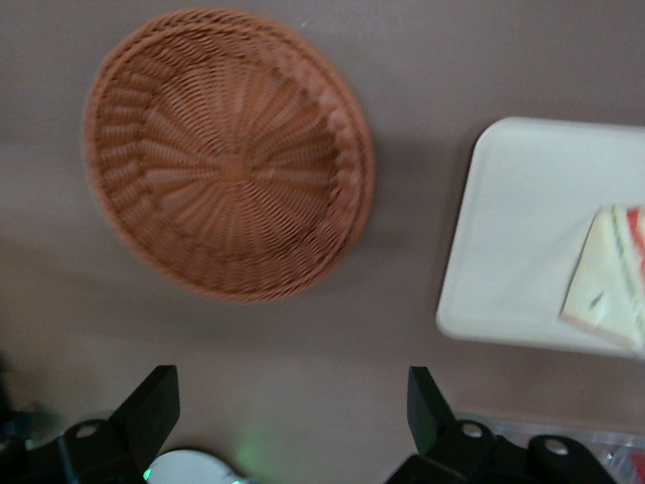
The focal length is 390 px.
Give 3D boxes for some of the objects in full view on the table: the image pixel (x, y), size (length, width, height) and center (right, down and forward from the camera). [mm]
brown wicker basket: [223, 147], [283, 281, 55], [-94, -77, 415] mm

